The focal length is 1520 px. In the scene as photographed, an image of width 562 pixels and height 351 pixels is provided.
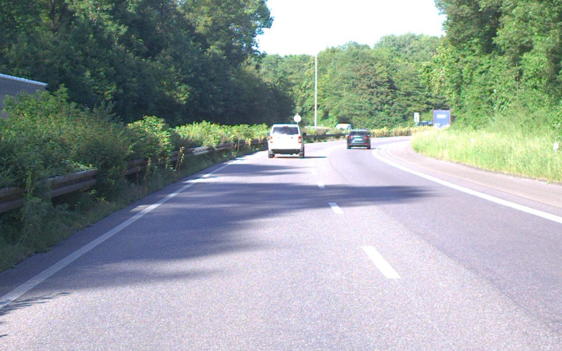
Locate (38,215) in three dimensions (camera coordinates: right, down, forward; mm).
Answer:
(-3027, 496, 18943)

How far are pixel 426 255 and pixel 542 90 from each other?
56900 millimetres

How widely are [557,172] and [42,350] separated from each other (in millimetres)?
35800

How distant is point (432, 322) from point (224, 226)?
1167 centimetres

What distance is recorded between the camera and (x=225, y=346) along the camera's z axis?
1073 centimetres

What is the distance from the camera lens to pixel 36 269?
1631 centimetres

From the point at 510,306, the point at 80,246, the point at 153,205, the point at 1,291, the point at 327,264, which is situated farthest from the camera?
the point at 153,205

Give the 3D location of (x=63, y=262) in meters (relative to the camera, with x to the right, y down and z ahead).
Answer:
(-2.45, 0.98, 17.14)

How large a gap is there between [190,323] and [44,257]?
6.34 meters

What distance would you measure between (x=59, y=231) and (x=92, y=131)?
1030 centimetres

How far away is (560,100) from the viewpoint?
68.1 m

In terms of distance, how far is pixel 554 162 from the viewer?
150ft

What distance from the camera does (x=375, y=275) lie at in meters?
15.9

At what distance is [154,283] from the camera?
14.9 m

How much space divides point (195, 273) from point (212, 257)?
1822 millimetres

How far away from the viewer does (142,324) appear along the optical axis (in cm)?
1184

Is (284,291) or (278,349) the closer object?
(278,349)

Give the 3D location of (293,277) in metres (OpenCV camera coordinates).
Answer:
(0.13, 1.04, 15.67)

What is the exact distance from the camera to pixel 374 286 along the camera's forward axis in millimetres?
14737

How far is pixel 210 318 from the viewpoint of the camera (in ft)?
40.0

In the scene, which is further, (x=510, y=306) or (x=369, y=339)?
(x=510, y=306)

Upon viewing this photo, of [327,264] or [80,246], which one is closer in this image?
[327,264]

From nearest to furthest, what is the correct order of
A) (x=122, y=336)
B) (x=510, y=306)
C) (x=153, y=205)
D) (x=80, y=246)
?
(x=122, y=336) < (x=510, y=306) < (x=80, y=246) < (x=153, y=205)
